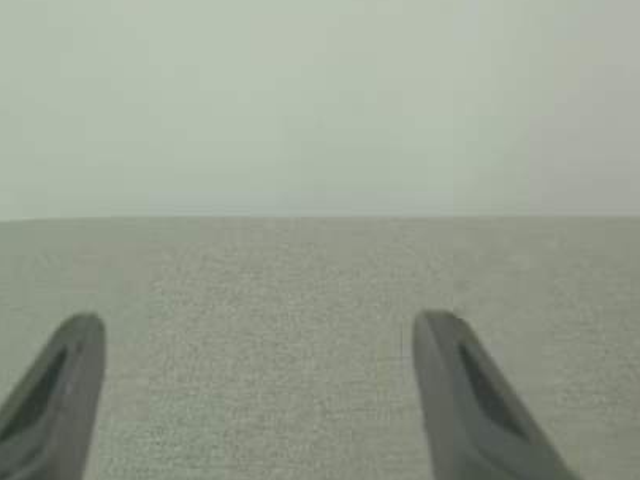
Input: How far off is the surface at x=276, y=341 from whoever took this picture? Tell me briefly.
Output: Approximately 340 mm.
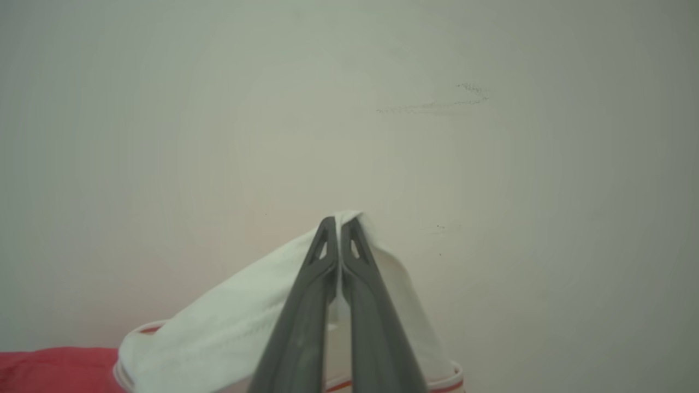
Input: How far off is the surface at x=558, y=91 from whoever took this picture? Tell me briefly.
Output: Approximately 258 mm.
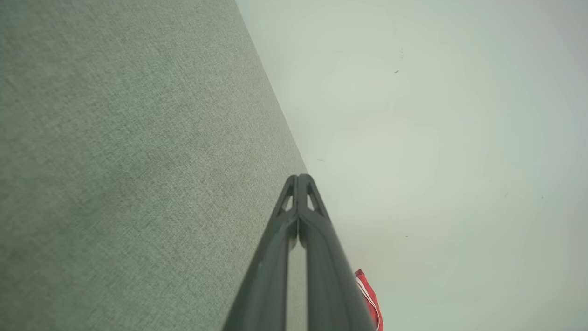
Input: How far off is the surface at x=338, y=37 from whoever took this picture? Tell me briefly.
Output: Approximately 429 mm.
